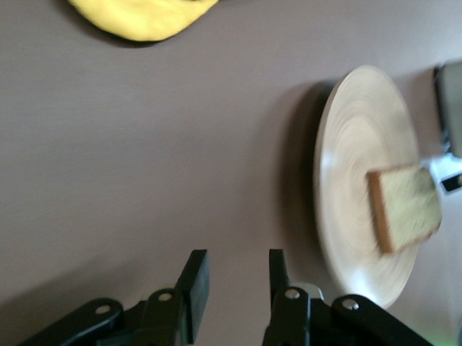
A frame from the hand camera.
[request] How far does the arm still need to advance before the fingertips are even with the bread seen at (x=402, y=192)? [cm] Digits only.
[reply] 29.1
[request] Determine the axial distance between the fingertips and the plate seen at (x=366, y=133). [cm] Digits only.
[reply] 28.2
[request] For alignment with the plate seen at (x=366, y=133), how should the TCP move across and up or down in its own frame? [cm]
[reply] right by 14.9 / up by 4.9
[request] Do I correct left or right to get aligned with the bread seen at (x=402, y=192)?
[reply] right
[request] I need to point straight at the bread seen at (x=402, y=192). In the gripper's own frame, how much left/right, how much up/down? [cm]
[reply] right by 20.4 / down by 3.2
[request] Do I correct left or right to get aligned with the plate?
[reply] right
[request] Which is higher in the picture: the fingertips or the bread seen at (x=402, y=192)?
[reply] the bread seen at (x=402, y=192)
